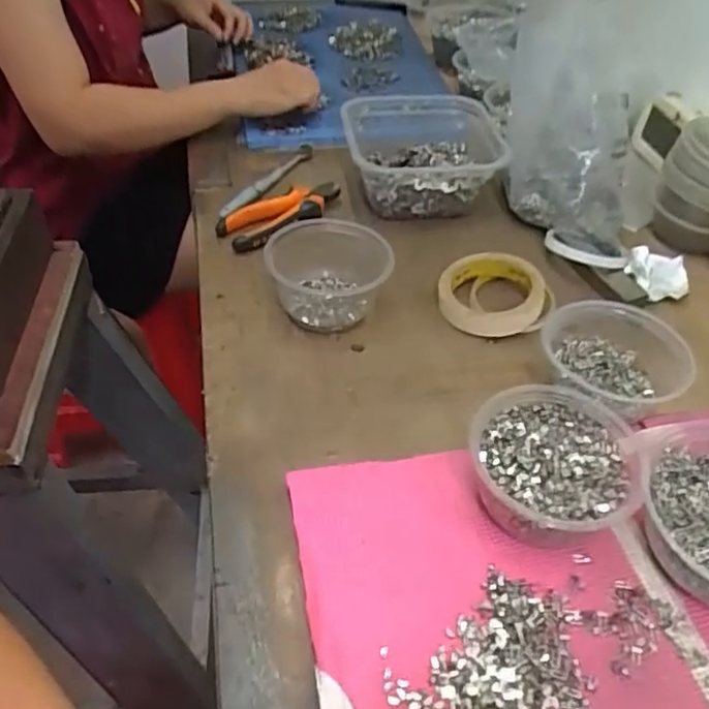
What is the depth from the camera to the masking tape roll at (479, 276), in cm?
64.0
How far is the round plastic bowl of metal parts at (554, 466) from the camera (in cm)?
46.9
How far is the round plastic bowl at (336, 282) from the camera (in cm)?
62.3
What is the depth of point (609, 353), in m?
0.526
